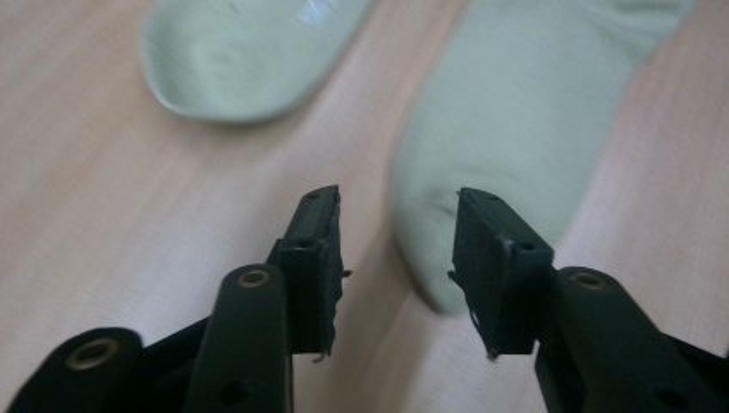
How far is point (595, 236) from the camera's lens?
14.4 cm

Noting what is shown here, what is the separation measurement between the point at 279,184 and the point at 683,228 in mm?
160

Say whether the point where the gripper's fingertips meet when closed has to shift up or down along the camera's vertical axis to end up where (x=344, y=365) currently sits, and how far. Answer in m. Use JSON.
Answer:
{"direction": "down", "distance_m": 0.049}

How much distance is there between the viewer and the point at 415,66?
0.16m

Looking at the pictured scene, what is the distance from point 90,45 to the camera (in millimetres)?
162

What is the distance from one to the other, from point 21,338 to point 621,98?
0.828ft

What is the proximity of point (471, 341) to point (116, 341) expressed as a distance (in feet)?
0.37

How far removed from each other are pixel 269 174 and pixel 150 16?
9.4cm

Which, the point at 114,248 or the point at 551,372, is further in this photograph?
the point at 114,248

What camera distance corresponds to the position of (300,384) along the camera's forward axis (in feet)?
0.43

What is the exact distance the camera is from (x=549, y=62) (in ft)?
0.53

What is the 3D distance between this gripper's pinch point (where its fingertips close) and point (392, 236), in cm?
3.0

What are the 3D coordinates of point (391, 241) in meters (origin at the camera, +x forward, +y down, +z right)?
(0.143, 0.013, 0.010)

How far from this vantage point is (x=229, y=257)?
14.1cm

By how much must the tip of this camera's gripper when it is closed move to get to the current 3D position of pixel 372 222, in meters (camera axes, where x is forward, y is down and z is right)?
(0.031, -0.001, -0.007)

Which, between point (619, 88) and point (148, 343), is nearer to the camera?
point (148, 343)

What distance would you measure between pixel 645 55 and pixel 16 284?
272 millimetres

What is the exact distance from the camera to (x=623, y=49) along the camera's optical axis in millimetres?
164

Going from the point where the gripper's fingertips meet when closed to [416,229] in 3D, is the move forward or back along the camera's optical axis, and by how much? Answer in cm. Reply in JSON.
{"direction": "forward", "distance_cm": 2.9}

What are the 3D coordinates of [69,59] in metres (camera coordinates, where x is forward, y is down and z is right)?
(0.160, -0.064, -0.128)

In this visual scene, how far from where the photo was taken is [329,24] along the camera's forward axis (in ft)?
0.55

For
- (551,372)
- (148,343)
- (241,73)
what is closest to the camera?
(551,372)

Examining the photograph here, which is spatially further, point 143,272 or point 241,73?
point 241,73

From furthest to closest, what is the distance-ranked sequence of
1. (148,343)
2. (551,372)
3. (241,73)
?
(241,73)
(148,343)
(551,372)

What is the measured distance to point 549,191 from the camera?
0.14m

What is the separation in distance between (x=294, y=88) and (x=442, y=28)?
7.2cm

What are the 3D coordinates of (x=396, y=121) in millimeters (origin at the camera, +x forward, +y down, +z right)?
(155, -36, 13)
